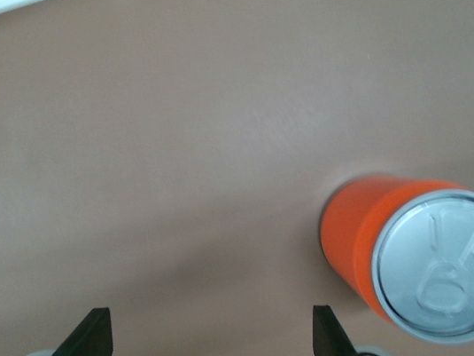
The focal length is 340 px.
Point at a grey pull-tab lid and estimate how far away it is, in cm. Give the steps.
Location: (444, 254)
Endpoints: (444, 190), (444, 343)
Apparent span = 343 - 190 = 153 px
Actual span: about 16.6 cm
Distance from the camera = focal length * actual span / apparent span = 340 * 16.6 / 153 = 36.9 cm
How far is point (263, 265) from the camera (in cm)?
57.1
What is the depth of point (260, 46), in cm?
54.7
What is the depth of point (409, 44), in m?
0.541
